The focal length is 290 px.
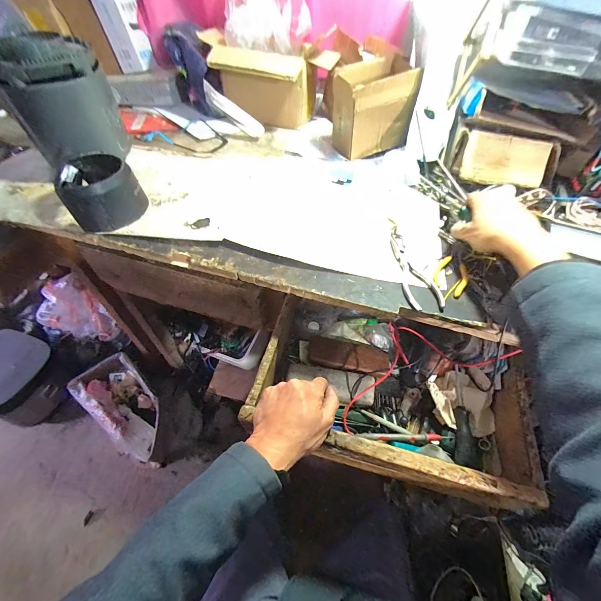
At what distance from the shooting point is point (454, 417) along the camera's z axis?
1.519 ft

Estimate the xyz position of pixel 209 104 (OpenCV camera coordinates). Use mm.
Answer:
(-215, -465, 681)

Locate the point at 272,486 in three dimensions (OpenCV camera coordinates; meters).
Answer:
(-0.031, 0.206, 0.317)

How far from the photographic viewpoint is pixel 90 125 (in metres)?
0.525

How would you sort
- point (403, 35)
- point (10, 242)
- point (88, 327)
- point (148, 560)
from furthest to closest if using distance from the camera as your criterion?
1. point (88, 327)
2. point (403, 35)
3. point (10, 242)
4. point (148, 560)

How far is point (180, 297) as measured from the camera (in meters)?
0.579

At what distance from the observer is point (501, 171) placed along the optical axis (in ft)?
1.720

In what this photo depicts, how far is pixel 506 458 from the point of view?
42.4cm

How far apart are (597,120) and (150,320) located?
3.843ft

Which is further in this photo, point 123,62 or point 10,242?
point 123,62

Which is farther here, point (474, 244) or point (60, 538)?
point (60, 538)

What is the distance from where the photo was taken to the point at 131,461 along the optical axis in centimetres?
98.4

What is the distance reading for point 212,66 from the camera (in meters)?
0.631

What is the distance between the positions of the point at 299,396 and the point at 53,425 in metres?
1.129

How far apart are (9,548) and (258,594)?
3.116 feet

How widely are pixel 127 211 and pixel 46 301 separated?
0.923 meters

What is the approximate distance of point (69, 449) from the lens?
1.019 m

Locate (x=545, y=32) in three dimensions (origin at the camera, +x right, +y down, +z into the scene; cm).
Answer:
(36.2, -39.6, 42.3)

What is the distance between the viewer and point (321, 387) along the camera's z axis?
389mm

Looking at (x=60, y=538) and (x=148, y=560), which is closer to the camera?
(x=148, y=560)

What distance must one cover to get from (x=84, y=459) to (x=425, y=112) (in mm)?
1537

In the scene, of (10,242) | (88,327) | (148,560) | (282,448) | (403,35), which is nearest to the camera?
(148,560)

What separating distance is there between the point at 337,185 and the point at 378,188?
82mm
